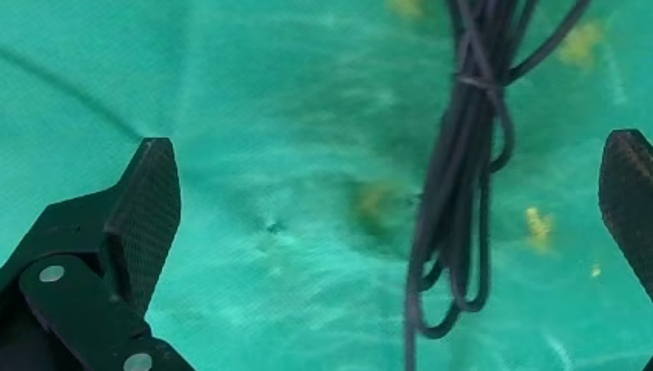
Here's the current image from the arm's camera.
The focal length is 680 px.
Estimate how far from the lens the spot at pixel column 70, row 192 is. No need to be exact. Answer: It's 19 cm away.
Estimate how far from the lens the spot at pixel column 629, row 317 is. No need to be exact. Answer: It's 24 cm away.
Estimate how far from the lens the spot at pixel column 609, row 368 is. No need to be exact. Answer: It's 24 cm away.
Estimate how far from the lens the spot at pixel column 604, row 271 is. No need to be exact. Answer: It's 23 cm away.
